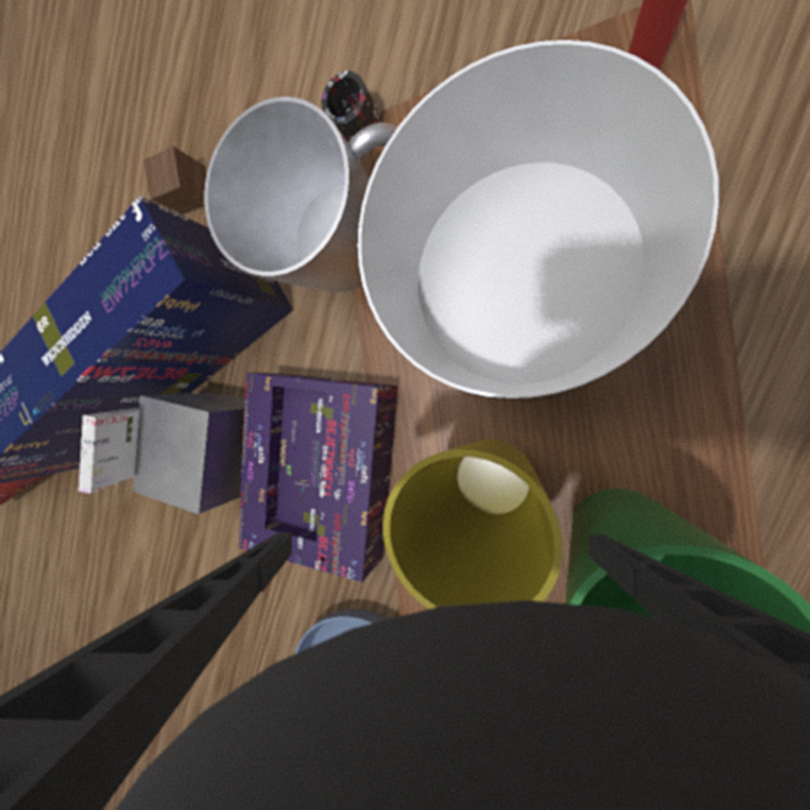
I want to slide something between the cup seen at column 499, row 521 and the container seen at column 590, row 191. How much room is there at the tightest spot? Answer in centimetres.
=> 2 cm
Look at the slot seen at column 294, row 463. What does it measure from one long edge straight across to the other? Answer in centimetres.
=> 4 cm
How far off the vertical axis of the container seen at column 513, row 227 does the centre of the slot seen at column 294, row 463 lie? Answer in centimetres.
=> 19 cm
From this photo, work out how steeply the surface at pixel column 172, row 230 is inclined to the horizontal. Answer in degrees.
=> 90 deg
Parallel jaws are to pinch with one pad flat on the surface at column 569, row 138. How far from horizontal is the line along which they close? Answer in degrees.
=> 3 deg
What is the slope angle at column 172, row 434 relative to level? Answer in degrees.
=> 0 deg
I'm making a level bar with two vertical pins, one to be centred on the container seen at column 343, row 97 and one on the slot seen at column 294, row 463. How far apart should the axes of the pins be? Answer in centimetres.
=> 23 cm
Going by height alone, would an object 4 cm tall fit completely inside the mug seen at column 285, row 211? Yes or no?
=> yes
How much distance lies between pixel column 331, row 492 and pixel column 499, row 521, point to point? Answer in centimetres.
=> 11 cm
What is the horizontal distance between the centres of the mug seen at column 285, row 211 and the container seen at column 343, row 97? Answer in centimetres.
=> 8 cm
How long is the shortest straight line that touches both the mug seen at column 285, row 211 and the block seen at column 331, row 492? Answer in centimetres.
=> 6 cm
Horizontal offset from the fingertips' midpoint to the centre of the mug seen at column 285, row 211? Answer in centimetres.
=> 19 cm
